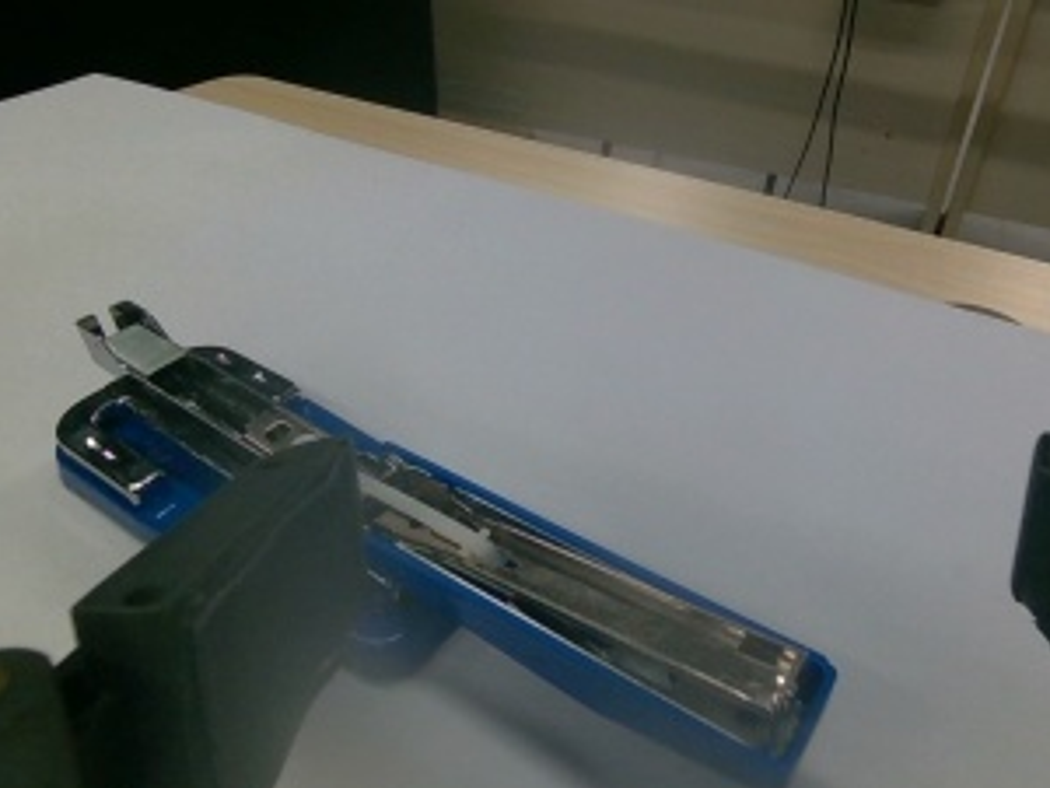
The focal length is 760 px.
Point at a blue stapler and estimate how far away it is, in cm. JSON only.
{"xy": [670, 663], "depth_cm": 13.2}
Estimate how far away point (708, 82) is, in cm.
135.8
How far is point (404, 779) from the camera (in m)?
0.152
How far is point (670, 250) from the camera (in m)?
0.321
